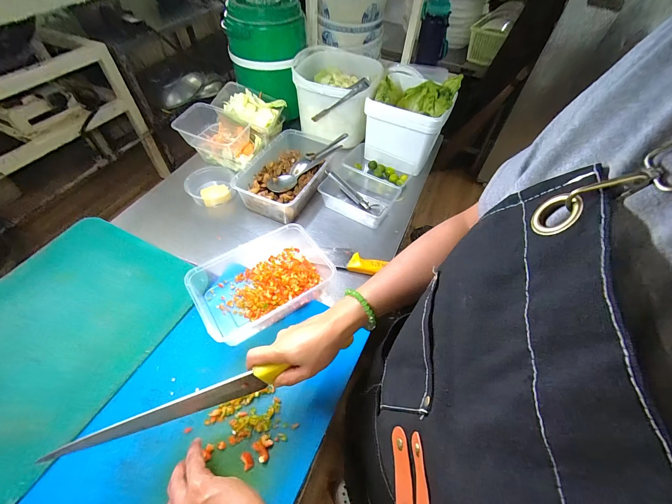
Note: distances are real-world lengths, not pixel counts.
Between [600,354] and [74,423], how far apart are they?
588 mm

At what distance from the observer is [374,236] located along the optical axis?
0.678m

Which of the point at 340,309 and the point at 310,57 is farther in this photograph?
the point at 310,57

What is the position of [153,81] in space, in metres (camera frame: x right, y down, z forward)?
(-1.044, -0.976, 1.704)

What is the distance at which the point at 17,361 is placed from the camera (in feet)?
1.490

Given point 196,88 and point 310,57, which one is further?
point 196,88

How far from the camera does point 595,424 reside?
0.397 feet

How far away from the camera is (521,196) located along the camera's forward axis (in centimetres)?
20.9

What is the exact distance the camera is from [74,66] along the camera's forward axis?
1375mm

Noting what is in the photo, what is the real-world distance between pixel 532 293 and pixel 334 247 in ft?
1.578

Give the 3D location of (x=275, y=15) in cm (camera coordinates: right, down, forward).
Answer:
(-14.9, -58.3, 73.5)

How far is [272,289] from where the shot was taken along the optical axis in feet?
1.750

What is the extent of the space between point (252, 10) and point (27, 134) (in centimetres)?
135.9

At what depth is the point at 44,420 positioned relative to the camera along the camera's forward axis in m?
0.411

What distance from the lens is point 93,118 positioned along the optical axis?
56.47 inches

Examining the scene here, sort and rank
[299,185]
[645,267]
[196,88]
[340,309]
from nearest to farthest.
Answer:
[645,267], [340,309], [299,185], [196,88]

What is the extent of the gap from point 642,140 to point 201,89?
2165mm

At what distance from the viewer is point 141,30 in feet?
5.645

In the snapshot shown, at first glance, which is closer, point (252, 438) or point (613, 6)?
point (252, 438)

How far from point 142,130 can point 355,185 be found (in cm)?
153.9

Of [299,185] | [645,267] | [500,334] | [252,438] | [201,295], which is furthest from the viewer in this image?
[299,185]

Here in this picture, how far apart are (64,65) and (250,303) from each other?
65.38 inches

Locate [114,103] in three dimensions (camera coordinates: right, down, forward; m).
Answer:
(-1.103, -0.739, 1.485)
